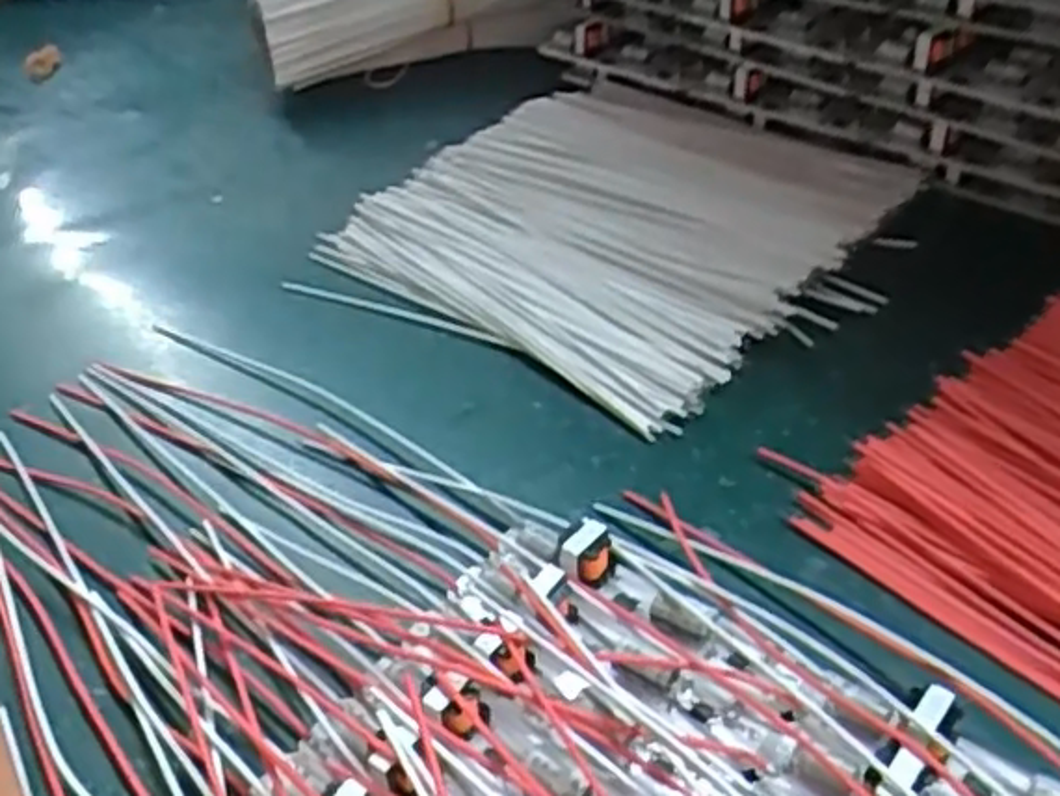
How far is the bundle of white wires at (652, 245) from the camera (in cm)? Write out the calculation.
Endpoints: (312, 256), (918, 178)
Real size ≈ 19.2 cm
Size in pixels = sqrt((918 - 312)^2 + (256 - 178)^2) = 611 px
Focal length ≈ 1060 px
Distance from the camera = focal length * real size / size in pixels = 1060 * 19.2 / 611 = 33.3 cm
